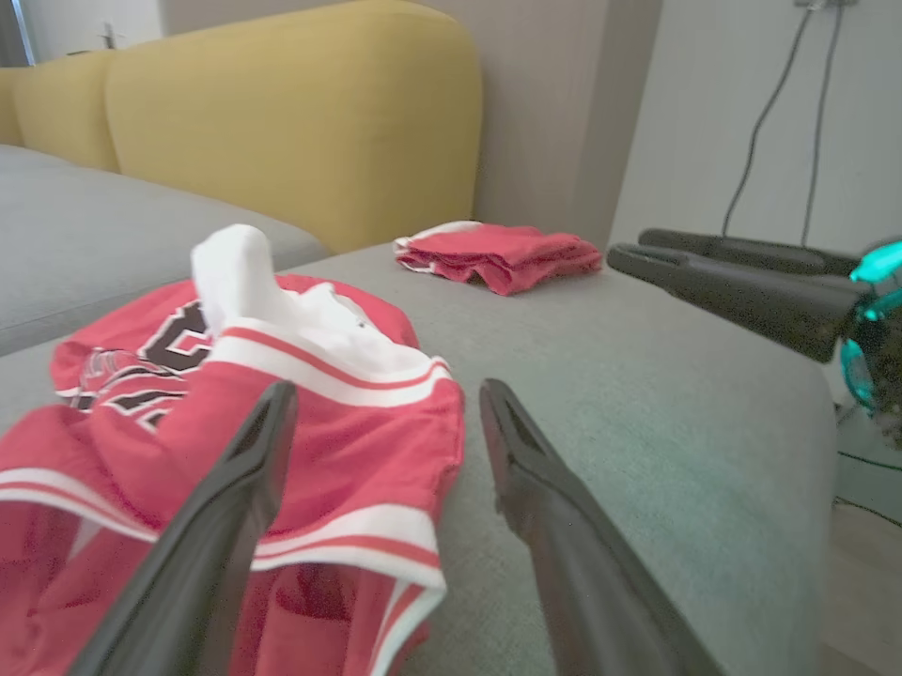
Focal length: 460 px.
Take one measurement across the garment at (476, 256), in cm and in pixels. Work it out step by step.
Physical size: about 22.6 cm
Endpoints: (393, 248), (597, 269)
Apparent size = sqrt((597 - 393)^2 + (269 - 248)^2) = 205 px
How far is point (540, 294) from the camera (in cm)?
43.0
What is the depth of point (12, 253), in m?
0.559
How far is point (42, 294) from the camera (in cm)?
49.6
